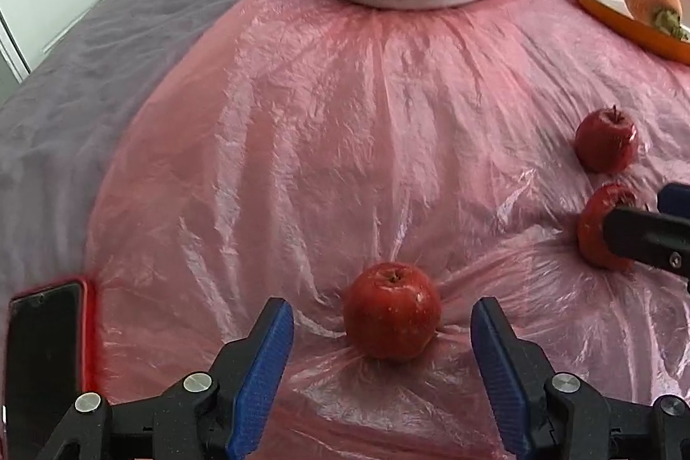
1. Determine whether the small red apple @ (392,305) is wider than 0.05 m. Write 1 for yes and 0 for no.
0
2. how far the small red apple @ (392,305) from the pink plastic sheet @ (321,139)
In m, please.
0.088 m
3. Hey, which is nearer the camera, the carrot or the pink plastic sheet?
The pink plastic sheet
